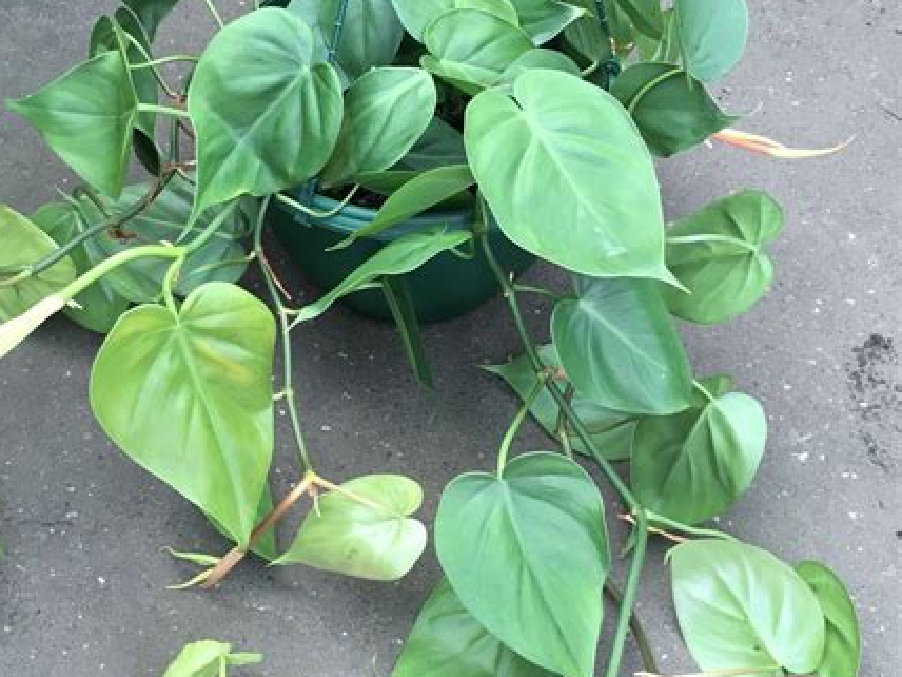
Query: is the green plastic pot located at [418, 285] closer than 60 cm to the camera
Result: No
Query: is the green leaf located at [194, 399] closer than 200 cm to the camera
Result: Yes
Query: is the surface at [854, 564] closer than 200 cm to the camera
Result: Yes
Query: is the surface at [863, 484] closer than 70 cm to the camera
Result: No
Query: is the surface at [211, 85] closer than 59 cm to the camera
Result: No
